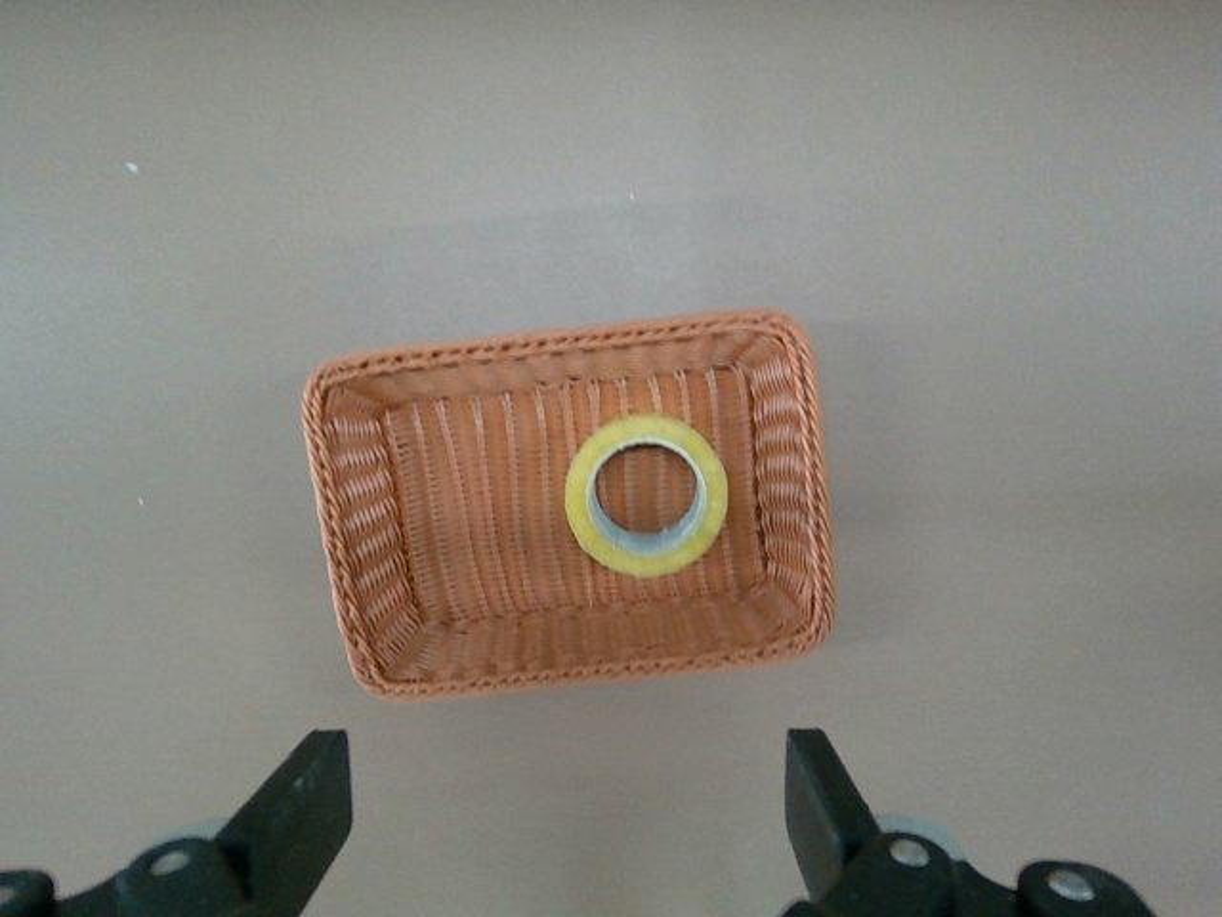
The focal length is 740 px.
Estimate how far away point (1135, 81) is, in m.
0.519
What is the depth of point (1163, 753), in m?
0.599
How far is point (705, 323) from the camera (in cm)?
47.4
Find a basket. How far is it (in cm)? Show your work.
Location: (363, 518)
Edge pixels: (322, 534), (827, 478)
Size in the image = √((827 - 322)² + (534 - 478)²) = 508 px
Physical size ≈ 33.1 cm
Distance = focal length · physical size / size in the image = 740 · 33.1 / 508 = 48.2 cm
